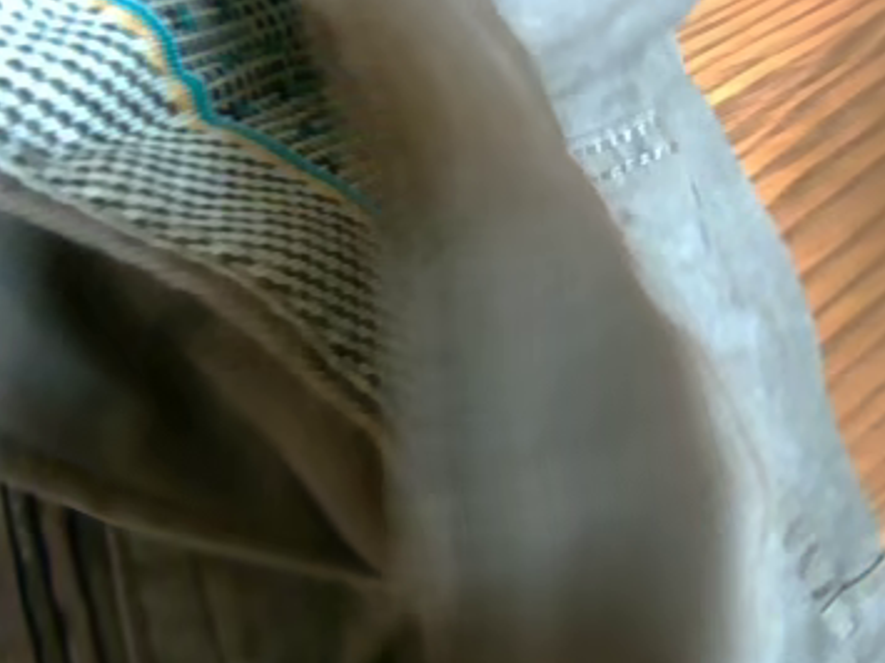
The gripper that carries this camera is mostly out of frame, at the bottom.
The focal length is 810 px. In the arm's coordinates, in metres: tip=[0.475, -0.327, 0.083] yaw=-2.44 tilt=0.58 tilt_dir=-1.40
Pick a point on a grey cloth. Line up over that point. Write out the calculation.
Grey cloth: pixel (68, 591)
Going straight down, the gripper lands at: (415, 513)
Gap right in the picture ≈ -0.068 m
Gap up in the picture ≈ -0.013 m
Picture right, in the arm's axes = (cos(yaw), sin(yaw)) = (cos(-2.44), sin(-2.44)) = (-0.764, -0.645)
Picture up, in the arm's axes = (-sin(yaw), cos(yaw)) = (0.645, -0.764)
Move = gap right * picture right + gap up * picture up = -0.068 * (-0.764, -0.645) + (-0.013) * (0.645, -0.764) = (0.044, 0.054) m
Target = tip + move = (0.475, -0.327) + (0.044, 0.054) = (0.519, -0.273) m
Distance to move = sqrt(0.044^2 + 0.054^2) = 0.070 m
Lined up before moving (within 0.02 m)? 0.070 >= 0.02, so no
